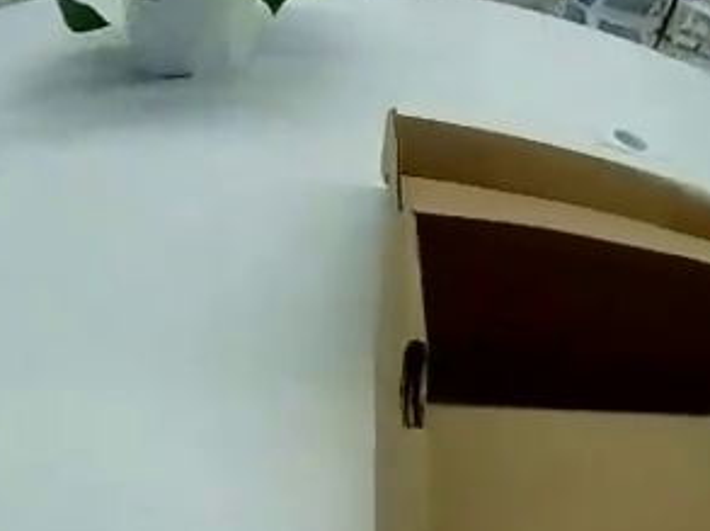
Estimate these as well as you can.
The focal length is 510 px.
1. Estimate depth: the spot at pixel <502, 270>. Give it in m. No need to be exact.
0.19 meters
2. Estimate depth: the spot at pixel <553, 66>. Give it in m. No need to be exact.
0.64 meters
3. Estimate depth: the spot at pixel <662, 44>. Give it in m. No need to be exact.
3.00 meters
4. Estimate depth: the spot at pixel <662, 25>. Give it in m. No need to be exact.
2.95 meters
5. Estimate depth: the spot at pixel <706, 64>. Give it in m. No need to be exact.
2.36 meters
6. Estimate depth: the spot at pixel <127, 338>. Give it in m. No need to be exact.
0.25 meters
